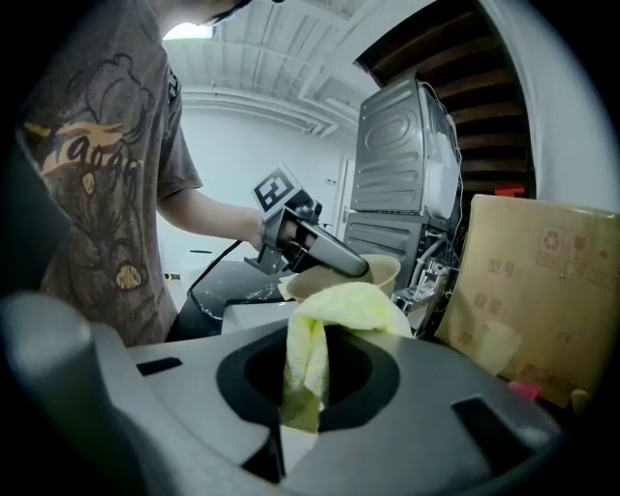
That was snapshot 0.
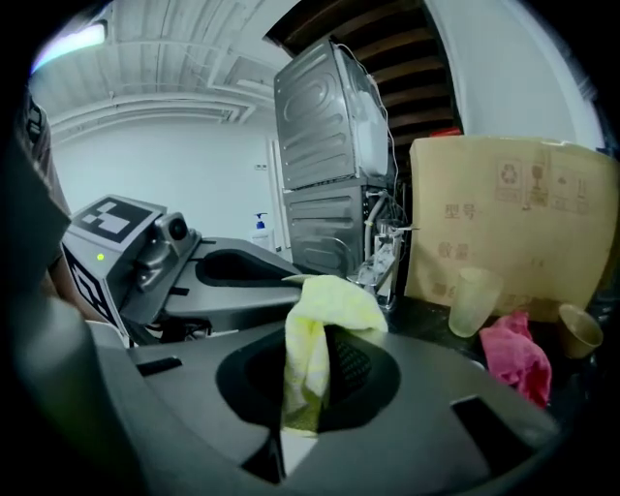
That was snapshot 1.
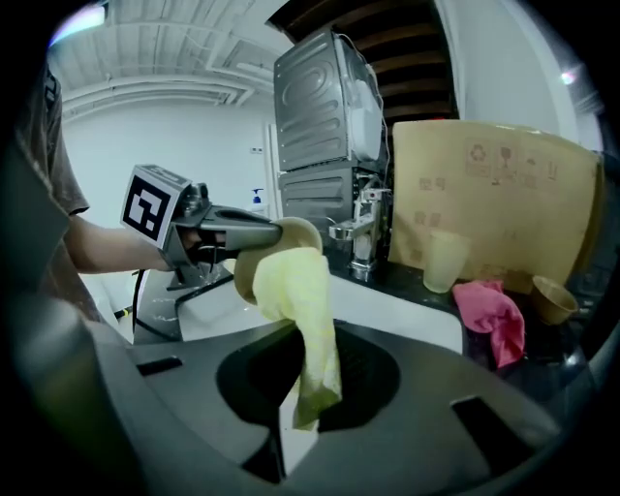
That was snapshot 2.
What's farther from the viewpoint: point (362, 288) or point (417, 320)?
point (362, 288)
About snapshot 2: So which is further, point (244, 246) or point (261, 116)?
point (261, 116)
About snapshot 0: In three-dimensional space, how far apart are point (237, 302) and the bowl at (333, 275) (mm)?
264
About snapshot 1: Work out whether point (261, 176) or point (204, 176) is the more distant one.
point (261, 176)
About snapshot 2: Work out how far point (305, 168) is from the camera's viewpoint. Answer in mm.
718
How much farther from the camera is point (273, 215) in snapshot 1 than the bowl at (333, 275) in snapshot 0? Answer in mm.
2153
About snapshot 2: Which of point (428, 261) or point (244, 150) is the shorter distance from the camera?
point (428, 261)
